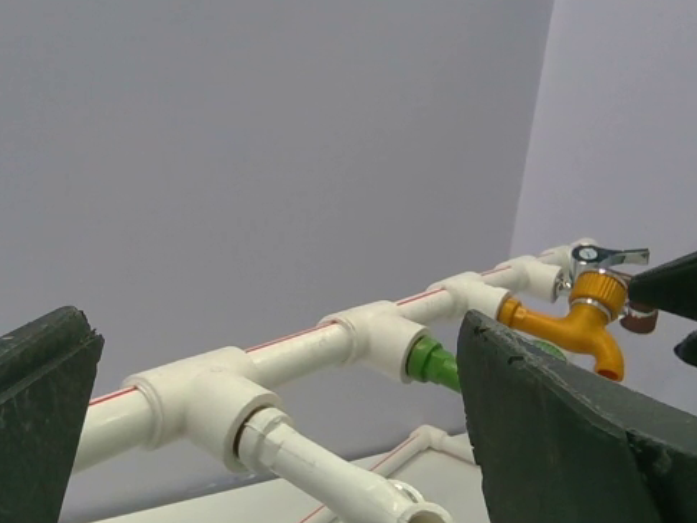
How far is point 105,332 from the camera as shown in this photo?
0.718 m

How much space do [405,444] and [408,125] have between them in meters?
0.513

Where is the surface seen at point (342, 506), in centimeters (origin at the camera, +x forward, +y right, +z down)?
(23.0, -0.3, 9.0)

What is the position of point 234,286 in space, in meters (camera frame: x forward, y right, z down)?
(0.801, -0.149, 0.033)

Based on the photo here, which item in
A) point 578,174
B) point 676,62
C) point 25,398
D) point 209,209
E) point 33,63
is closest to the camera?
point 25,398

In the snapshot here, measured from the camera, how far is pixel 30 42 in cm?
58.7

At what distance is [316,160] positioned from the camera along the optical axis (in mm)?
818

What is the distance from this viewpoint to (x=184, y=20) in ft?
2.195

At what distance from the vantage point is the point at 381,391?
39.53 inches

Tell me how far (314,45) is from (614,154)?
48.4 cm

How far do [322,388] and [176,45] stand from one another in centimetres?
52.6

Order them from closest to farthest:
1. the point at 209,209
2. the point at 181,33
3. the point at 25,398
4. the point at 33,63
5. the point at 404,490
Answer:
1. the point at 25,398
2. the point at 404,490
3. the point at 33,63
4. the point at 181,33
5. the point at 209,209

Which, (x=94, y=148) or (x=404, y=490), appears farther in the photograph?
(x=94, y=148)

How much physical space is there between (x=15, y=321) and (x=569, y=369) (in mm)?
684

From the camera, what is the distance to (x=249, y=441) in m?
0.253

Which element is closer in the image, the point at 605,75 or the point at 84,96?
the point at 84,96

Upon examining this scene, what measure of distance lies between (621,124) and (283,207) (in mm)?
516

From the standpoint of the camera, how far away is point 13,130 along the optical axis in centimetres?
60.1

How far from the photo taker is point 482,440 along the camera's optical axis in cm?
13.1

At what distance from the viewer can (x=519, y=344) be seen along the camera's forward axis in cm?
11.9

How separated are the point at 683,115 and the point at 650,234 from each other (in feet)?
0.550

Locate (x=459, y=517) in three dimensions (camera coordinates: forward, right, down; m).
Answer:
(0.885, 0.151, 0.356)

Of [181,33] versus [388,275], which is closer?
[181,33]
